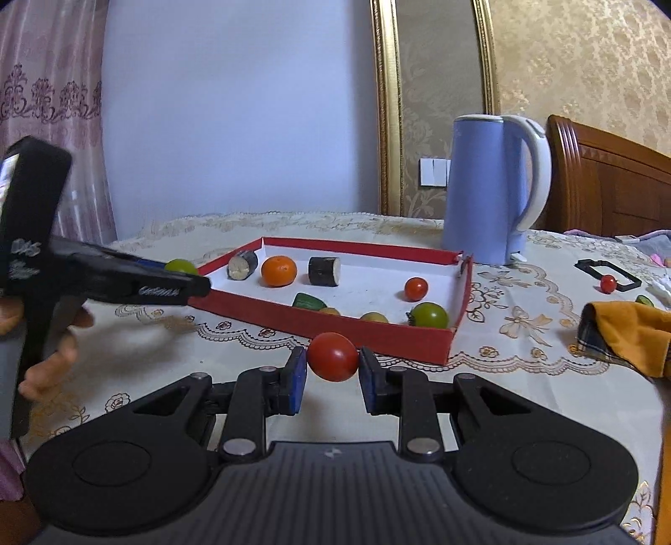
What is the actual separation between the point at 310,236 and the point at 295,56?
782 millimetres

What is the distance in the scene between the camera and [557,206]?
0.86 meters

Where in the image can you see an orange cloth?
(629, 330)

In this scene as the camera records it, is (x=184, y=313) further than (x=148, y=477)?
Yes

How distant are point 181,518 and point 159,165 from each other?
1383 millimetres

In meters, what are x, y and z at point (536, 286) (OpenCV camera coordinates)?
(0.280, 0.009, 0.363)

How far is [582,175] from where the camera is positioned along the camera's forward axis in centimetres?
79.6

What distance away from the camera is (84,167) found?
102.5 cm

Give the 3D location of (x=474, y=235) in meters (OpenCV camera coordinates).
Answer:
(0.219, -0.068, 0.443)

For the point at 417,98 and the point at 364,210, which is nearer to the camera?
the point at 417,98

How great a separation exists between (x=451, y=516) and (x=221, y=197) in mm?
1244

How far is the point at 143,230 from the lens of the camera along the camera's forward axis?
0.81 metres

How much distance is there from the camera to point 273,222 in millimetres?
746

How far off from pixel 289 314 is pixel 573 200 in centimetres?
106.3

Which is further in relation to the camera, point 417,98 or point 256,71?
point 256,71

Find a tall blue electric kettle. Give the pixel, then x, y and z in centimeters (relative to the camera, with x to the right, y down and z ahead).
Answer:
[495,188], at (24.2, -13.4, 40.5)

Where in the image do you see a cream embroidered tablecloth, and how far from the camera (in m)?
[524, 335], 0.266 m

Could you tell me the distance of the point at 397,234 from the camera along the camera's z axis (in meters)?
0.61

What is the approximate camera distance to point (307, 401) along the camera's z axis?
8.49 inches

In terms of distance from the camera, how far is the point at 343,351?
13.3cm

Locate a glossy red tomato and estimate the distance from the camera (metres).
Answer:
(333, 356), 0.131 metres
